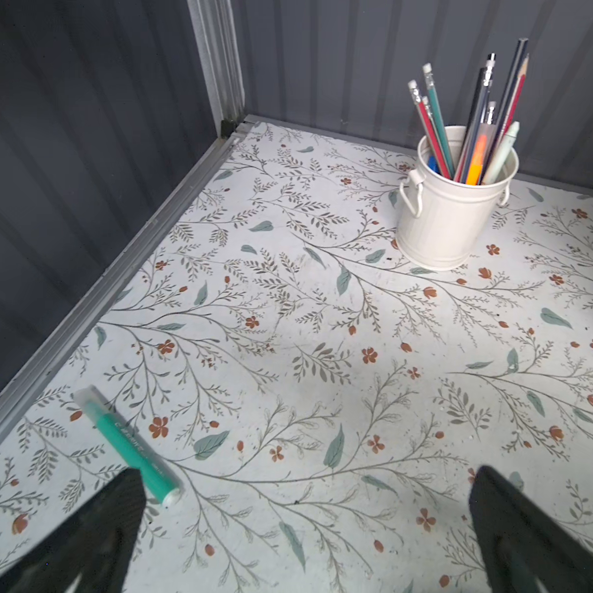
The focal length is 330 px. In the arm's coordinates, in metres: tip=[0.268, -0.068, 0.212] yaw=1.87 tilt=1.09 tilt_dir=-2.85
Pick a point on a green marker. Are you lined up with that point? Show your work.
Green marker: at (133, 449)
Going straight down, the gripper lands at: (303, 526)
Error right in the image ≈ -0.145 m
Error up in the image ≈ 0.050 m
Image right, in the arm's axes = (cos(yaw), sin(yaw)) = (cos(1.87), sin(1.87)) = (-0.295, 0.956)
Image up, in the arm's axes = (-sin(yaw), cos(yaw)) = (-0.956, -0.295)
Move = error right × image right + error up × image up = -0.145 × (-0.295, 0.956) + 0.050 × (-0.956, -0.295) = (-0.005, -0.153) m
New position = tip + move = (0.268, -0.068) + (-0.005, -0.153) = (0.263, -0.221) m
Length of the move = √((-0.005)² + (-0.153)²) = 0.153 m
Lined up (within 0.02 m)? 0.153 ≥ 0.02, so no
